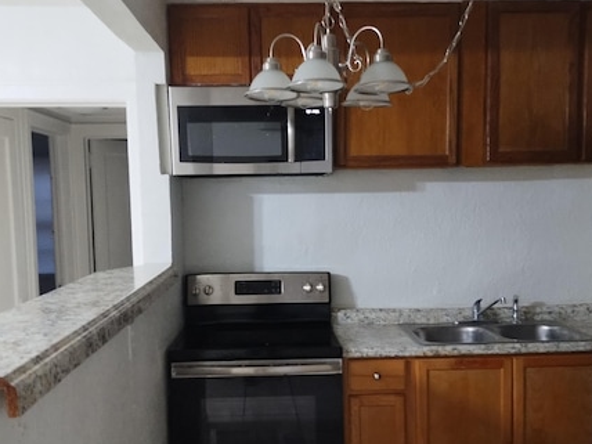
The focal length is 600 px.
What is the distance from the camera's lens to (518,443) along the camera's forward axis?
7.78 feet

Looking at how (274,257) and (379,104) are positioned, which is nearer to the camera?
(379,104)

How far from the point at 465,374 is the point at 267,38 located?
161 cm

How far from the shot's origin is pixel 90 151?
414 cm

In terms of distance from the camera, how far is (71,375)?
1.23 meters

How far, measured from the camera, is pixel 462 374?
2361mm

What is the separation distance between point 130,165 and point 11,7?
2.76 feet

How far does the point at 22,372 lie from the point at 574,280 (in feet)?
8.67

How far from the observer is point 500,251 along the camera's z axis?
288 cm

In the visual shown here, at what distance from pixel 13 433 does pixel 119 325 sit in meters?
0.54

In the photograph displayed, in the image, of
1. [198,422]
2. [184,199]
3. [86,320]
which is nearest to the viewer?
[86,320]

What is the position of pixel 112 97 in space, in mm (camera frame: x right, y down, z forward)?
(-812, -548, 2700)

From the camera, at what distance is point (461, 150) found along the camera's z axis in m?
2.61

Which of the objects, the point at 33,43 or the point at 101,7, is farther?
the point at 33,43

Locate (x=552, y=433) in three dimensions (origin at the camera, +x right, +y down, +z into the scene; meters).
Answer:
(1.05, 0.86, 2.37)

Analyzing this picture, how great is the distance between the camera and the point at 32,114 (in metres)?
3.46

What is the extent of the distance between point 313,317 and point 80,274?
1948 mm

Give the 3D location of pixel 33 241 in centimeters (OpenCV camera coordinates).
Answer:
(-147, 11, 337)

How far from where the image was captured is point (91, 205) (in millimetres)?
4073

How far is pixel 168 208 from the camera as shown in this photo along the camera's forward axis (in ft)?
8.25

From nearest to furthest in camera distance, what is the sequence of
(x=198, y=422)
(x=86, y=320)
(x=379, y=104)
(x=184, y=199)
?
(x=86, y=320)
(x=379, y=104)
(x=198, y=422)
(x=184, y=199)

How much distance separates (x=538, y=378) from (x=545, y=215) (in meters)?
0.87

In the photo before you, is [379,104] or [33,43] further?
[33,43]
